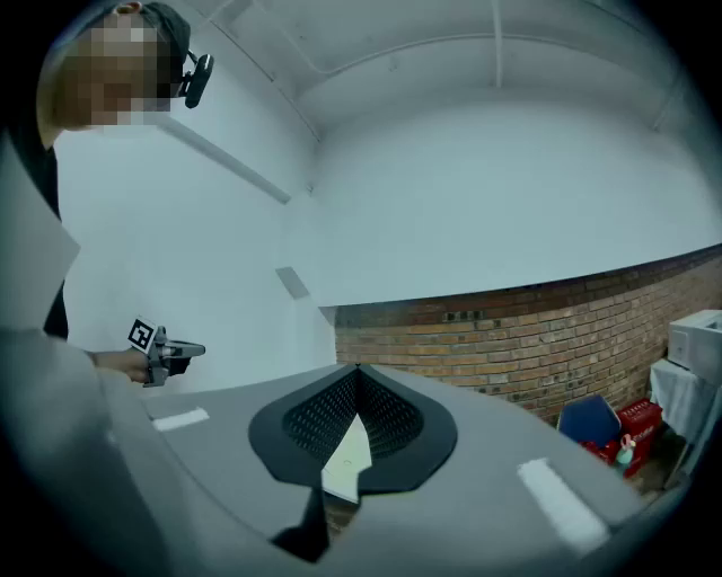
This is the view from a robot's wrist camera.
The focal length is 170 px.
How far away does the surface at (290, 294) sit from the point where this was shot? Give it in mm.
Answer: I'd estimate 1026mm.
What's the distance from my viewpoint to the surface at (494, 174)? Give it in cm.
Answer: About 67.0cm from the camera.
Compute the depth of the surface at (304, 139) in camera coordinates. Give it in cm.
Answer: 115.3cm.
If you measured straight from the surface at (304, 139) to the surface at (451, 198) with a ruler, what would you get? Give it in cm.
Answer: Best guess: 131.3cm.
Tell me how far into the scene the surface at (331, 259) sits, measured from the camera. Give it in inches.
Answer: 40.2in.
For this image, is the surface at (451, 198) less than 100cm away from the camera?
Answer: yes
